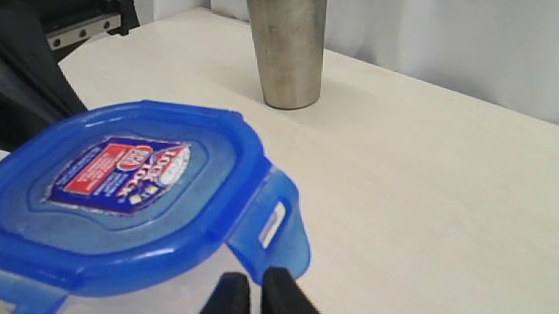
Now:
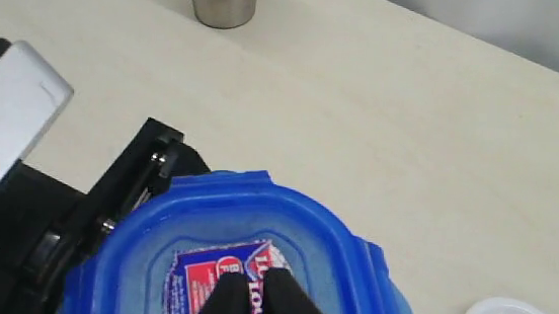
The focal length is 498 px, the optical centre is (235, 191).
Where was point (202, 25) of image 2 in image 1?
[267, 107]
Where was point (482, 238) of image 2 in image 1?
[527, 306]
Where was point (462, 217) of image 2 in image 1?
[505, 283]
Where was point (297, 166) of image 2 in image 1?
[329, 220]
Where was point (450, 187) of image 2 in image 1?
[495, 253]
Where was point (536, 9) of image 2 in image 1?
out of view
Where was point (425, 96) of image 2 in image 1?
[481, 170]
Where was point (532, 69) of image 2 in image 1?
out of view
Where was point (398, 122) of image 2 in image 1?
[446, 190]
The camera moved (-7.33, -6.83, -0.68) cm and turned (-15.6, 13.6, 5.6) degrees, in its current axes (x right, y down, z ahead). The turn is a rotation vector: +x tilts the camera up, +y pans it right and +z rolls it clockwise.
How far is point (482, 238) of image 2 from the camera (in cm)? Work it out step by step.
Same point in image 1: (527, 306)
Lens distortion: small
Without the rotation = (527, 306) rotated by (15.6, -13.6, -5.6) degrees = (384, 143)
Parallax in x = 384 − 482 = -98 px
Pixels from centre = 384 − 235 = 149 px
Depth = (focal length × move right − pixels from centre × move ahead) / parallax = (498 × (-7.33) − 149 × (-0.68)) / (-98) = (-3650.34 − (-101.32)) / (-98) = -3549.02 / (-98) = 36.2 cm
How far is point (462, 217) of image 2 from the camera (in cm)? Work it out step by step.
Same point in image 1: (505, 283)
Lens distortion: small
Without the rotation = (505, 283) rotated by (15.6, -13.6, -5.6) degrees = (366, 125)
Parallax in x = 366 − 462 = -96 px
Pixels from centre = 366 − 235 = 131 px
Depth = (focal length × move right − pixels from centre × move ahead) / parallax = (498 × (-7.33) − 131 × (-0.68)) / (-96) = (-3650.34 − (-89.08)) / (-96) = -3561.26 / (-96) = 37.1 cm
